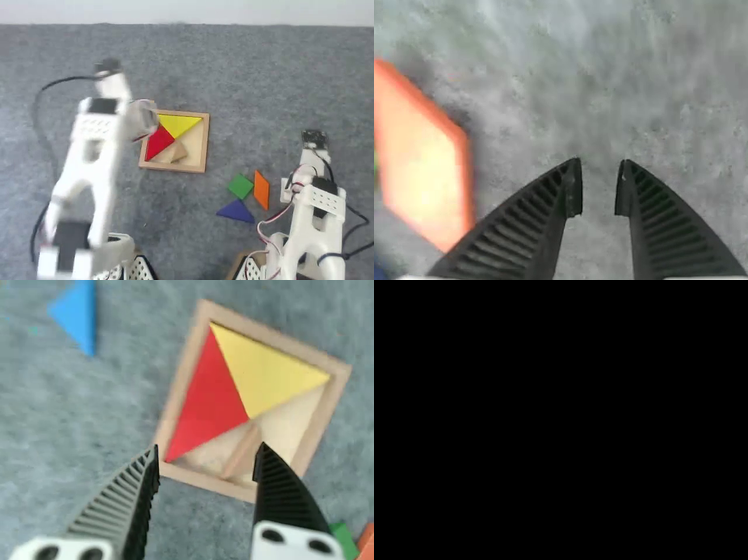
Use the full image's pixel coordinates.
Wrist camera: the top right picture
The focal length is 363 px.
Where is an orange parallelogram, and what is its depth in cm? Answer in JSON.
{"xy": [421, 154], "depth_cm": 11.4}
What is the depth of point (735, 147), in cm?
12.8
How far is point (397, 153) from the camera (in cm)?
11.4
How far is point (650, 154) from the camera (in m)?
0.128
